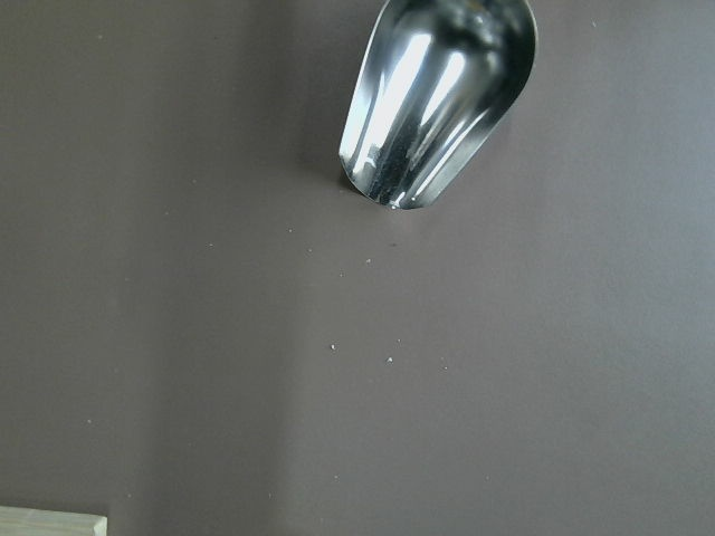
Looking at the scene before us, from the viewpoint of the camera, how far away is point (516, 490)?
1.144 ft

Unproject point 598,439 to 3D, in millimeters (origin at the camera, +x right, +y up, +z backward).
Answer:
(161, -117, -348)

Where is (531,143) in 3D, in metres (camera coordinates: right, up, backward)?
(0.115, 0.082, -0.345)

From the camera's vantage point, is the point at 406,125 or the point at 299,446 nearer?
the point at 406,125

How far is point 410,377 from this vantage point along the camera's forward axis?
13.70 inches

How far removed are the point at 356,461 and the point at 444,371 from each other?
8.5cm

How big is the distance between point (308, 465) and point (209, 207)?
0.612ft

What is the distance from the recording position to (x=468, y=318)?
34.7 centimetres

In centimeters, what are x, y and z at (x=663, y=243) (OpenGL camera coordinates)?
(20.4, 1.5, -34.6)

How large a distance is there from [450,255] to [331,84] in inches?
5.51

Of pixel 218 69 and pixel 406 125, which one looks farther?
pixel 218 69

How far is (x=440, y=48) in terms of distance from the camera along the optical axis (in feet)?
1.030

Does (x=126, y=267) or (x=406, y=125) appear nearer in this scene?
(x=406, y=125)

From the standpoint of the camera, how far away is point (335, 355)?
1.142ft

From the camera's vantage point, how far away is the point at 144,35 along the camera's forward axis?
346mm

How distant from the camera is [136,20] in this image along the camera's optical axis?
0.346 meters

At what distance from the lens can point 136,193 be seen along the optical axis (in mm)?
347

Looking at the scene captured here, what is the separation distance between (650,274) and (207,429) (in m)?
0.316

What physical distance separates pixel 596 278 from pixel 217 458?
282mm

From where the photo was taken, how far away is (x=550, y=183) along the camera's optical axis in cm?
34.6

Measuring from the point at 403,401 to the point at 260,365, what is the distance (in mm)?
99
